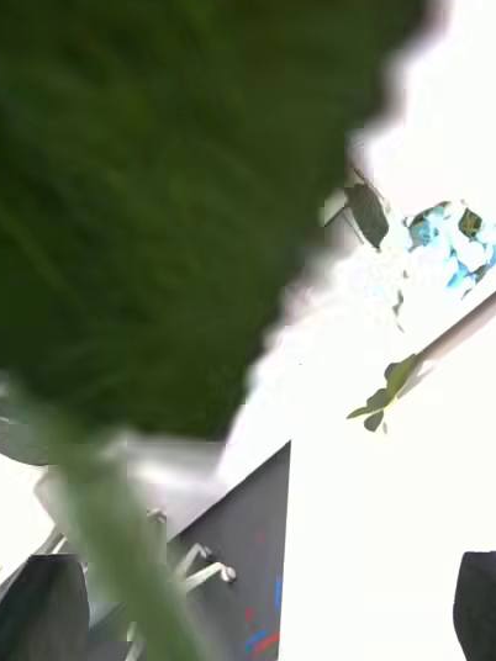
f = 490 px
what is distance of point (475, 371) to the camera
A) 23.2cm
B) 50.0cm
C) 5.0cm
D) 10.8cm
B
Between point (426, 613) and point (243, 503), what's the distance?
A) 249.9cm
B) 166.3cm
A
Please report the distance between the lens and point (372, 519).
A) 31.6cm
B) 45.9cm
B
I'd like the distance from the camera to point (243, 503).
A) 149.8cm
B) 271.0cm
B
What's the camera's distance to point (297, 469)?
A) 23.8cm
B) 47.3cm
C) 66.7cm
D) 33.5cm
C
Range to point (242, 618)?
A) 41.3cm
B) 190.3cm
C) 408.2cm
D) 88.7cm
B
